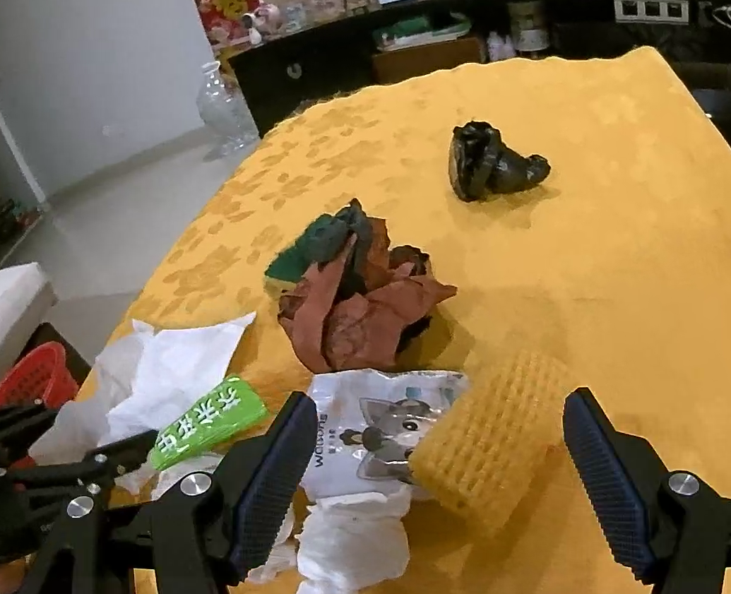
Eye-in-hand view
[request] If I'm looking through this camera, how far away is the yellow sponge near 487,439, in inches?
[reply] 5.5 in
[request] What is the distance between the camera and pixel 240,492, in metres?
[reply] 0.078 m
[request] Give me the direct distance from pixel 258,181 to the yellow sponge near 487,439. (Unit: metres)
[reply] 0.404 m
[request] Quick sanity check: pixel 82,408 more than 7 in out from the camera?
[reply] yes
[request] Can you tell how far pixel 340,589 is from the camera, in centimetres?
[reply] 13.8 cm
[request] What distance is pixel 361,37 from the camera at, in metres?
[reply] 1.251 m
